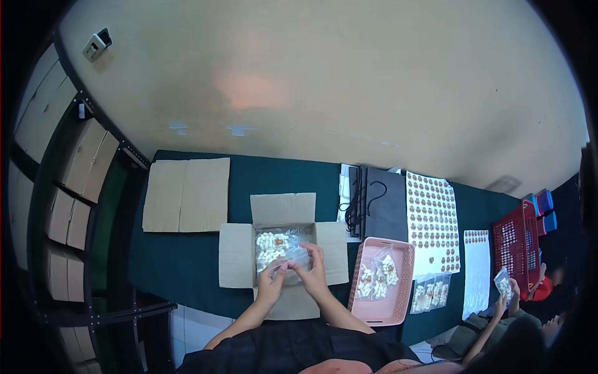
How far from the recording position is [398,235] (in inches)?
26.48

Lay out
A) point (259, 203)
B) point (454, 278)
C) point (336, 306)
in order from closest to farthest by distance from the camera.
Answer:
point (336, 306), point (259, 203), point (454, 278)

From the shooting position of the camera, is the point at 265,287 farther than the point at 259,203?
No

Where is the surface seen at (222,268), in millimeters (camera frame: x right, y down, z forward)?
(-233, 229, 491)

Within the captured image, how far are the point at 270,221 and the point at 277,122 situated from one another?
323mm

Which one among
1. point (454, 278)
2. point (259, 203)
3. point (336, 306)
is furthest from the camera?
point (454, 278)

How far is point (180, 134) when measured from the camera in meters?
0.617

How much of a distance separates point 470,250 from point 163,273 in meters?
1.436

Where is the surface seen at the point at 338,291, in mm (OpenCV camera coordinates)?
(129, 357, 598)

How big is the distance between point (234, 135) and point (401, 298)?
2.903ft

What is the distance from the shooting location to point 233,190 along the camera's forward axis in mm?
701

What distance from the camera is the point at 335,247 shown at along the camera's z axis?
56.8 centimetres

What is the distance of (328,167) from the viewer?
2.630 ft

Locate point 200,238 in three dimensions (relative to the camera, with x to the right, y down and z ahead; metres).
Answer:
(-0.355, 0.170, 0.581)

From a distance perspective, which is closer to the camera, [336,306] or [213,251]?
[336,306]

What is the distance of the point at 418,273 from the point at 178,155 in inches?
45.28

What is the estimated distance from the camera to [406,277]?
603 mm

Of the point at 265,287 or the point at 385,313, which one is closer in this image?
the point at 265,287

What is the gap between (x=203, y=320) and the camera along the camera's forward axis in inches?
42.07

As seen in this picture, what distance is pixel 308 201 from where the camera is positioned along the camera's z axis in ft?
1.839

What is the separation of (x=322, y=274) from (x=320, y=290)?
39 millimetres

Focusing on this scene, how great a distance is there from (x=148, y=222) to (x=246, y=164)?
0.486m

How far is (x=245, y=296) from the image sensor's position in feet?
1.864
